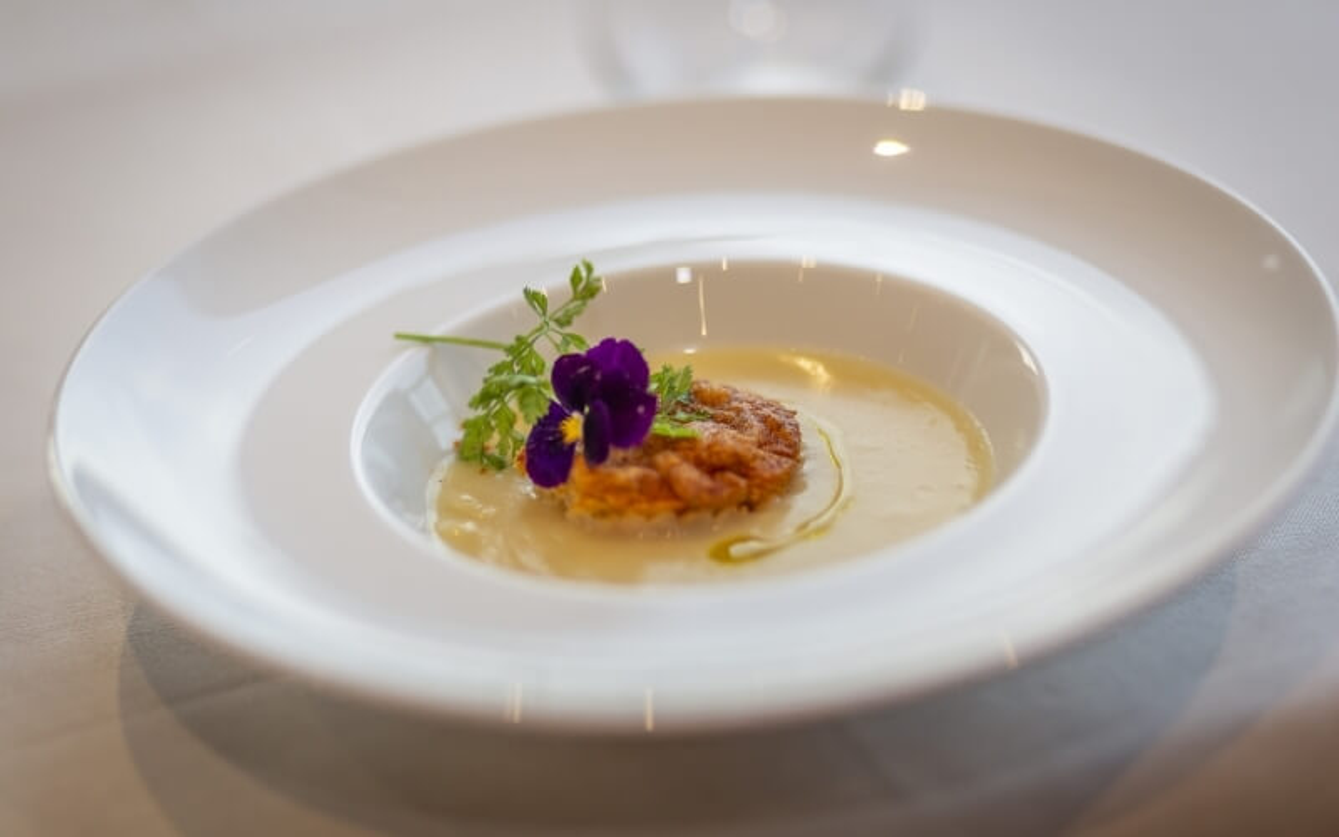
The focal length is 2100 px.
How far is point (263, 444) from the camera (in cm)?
41.1
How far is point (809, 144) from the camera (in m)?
0.508
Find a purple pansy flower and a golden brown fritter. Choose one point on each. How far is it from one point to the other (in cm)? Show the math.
Purple pansy flower: at (591, 410), depth: about 40.6 cm
Golden brown fritter: at (695, 464), depth: about 41.1 cm
Offset in the image plane: about 2.3 cm
Depth offset = 41.1 - 40.6 = 0.5 cm
Total distance = sqrt(offset in the image plane^2 + depth offset^2) = sqrt(2.3^2 + 0.5^2) = 2.4 cm
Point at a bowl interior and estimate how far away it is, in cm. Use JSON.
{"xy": [715, 320], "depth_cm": 49.3}
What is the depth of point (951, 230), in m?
0.474
